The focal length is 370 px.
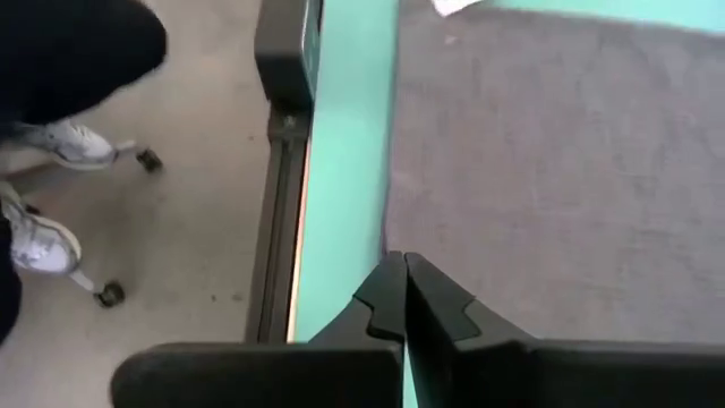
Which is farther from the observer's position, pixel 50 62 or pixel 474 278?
pixel 50 62

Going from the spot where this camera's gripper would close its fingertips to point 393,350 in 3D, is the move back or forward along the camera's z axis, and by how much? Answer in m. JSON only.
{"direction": "back", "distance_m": 0.073}

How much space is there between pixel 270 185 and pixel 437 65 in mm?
139

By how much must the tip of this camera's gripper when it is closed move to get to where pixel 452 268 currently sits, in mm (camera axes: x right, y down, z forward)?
(36, 14, 82)

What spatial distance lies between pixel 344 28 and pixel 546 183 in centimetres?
16.9

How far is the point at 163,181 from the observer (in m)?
0.957

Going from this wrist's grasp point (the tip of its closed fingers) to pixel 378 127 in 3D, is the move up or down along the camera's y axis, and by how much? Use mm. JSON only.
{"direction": "up", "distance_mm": 67}

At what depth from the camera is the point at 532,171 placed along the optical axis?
21.8 centimetres

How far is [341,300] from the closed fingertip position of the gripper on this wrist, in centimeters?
8.4

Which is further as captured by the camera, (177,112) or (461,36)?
(177,112)

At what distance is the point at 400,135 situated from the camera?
22.3 cm

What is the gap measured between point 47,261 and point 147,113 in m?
0.472

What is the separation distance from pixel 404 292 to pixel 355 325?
0.020 m

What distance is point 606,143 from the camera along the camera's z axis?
0.750 ft

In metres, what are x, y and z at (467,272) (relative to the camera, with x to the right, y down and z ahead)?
(0.054, 0.035, 0.191)

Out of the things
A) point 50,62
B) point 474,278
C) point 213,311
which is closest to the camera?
point 474,278

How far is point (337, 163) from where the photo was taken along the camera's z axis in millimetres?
214

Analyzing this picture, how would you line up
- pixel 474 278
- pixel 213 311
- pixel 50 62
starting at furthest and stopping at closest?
pixel 213 311 > pixel 50 62 > pixel 474 278

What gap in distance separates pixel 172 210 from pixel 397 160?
880 mm

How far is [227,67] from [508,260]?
3.647 feet

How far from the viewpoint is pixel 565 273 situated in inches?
7.61

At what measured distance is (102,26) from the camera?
1.795 ft

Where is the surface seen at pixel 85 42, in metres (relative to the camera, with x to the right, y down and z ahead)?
(-0.412, -0.241, 0.536)

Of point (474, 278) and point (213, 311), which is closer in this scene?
point (474, 278)

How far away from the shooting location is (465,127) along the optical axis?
0.748ft

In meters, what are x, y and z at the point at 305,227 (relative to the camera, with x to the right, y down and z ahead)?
(-0.032, 0.012, 0.200)

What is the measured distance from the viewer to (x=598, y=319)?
18.5 centimetres
